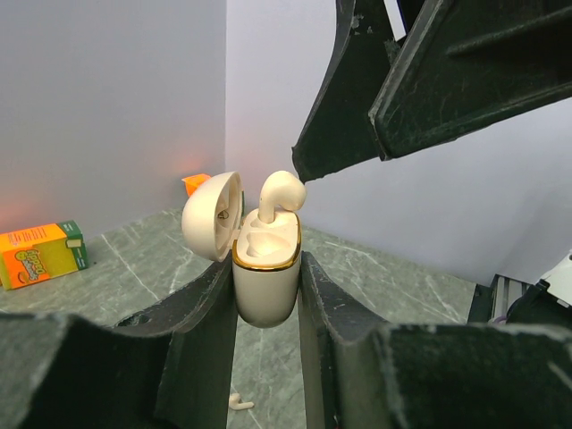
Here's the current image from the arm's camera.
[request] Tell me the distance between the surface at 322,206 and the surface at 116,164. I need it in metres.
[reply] It's about 0.473 m.
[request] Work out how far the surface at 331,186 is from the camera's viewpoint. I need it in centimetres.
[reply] Estimated at 83.1 cm.
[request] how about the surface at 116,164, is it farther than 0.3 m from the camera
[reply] yes
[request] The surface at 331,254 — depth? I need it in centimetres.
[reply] Around 73.7 cm.
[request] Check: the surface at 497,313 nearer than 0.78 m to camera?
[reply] yes
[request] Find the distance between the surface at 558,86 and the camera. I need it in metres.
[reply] Close to 0.106 m.
